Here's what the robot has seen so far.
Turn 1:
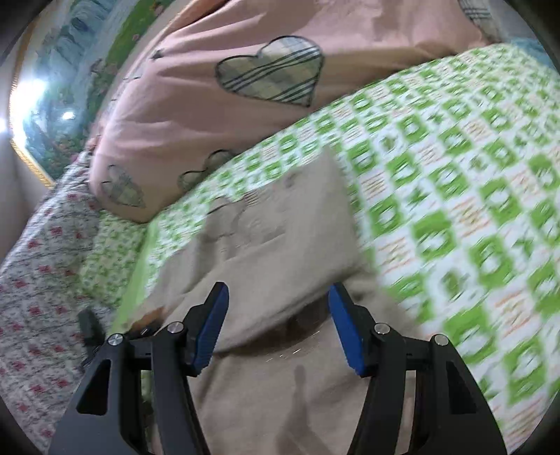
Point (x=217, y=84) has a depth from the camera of 0.32 m.
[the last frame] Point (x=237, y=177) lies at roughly 0.38 m from the camera.
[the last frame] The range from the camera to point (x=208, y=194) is 0.42 m.
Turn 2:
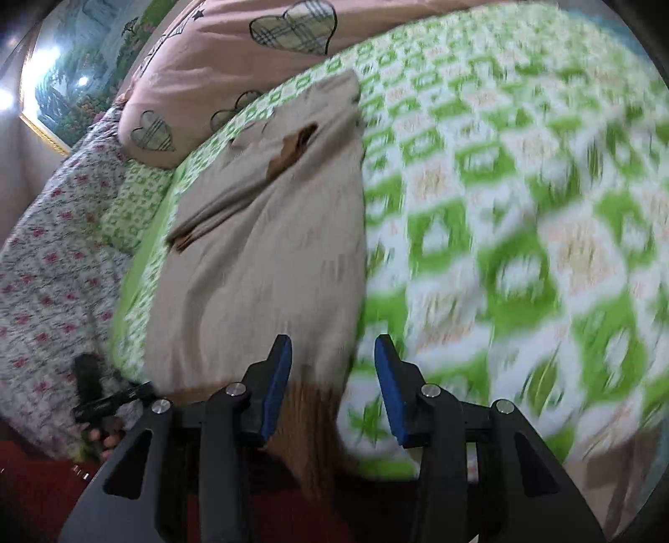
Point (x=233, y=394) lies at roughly 0.07 m from the camera.
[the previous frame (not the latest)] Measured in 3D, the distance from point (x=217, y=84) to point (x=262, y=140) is 0.15 m.
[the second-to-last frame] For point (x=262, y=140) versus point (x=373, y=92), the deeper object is point (x=262, y=140).
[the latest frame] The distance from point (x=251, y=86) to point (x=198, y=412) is 0.67 m.
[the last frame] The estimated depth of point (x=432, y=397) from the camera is 0.07 m.
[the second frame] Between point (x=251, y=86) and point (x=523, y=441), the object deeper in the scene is point (x=251, y=86).
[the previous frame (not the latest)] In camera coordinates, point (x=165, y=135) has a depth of 0.40 m.
